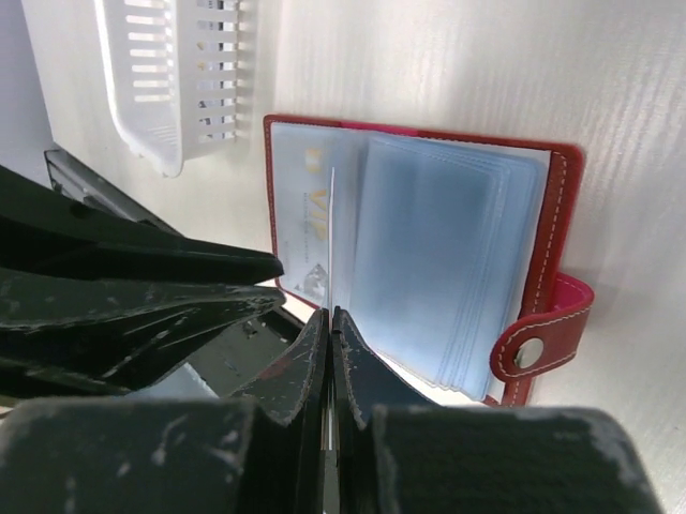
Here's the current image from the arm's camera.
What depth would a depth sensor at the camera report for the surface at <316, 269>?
Looking through the camera, the surface at <316, 269> is about 22.4 cm away.

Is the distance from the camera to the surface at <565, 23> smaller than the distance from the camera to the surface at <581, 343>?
Yes.

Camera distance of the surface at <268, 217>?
The surface at <268, 217> lies at roughly 25.6 cm from the camera.

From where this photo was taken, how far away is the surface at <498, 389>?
Relative to the camera, the surface at <498, 389> sits at a depth of 16.0 cm.

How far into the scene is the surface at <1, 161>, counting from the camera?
The camera is separated from the surface at <1, 161> by 62.9 cm.

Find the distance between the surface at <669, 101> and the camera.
The estimated depth of the surface at <669, 101> from the camera is 10.8 cm.

